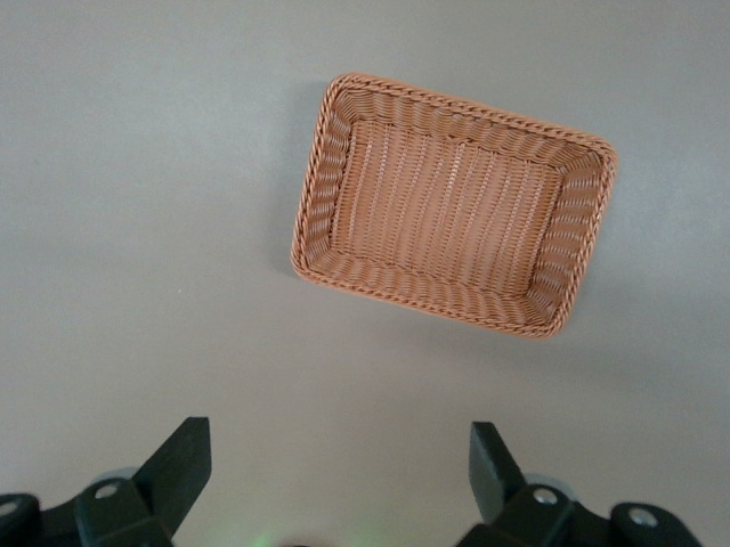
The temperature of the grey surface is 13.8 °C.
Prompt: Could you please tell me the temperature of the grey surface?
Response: It is 13.8 °C.

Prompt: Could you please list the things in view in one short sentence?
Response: There is a woven basket, a pair of black gripper fingers and a plain grey surface.

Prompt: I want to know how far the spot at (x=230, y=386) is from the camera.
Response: 63.3cm

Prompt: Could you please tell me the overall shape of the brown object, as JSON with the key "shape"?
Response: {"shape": "rectangular with rounded corners"}

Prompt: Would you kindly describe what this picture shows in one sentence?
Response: An empty brown woven basket sits at an angle on a plain grey surface, with two black gripper fingers visible at the bottom of the view.

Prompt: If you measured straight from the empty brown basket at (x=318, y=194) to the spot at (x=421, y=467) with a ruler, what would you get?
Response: 42.1cm

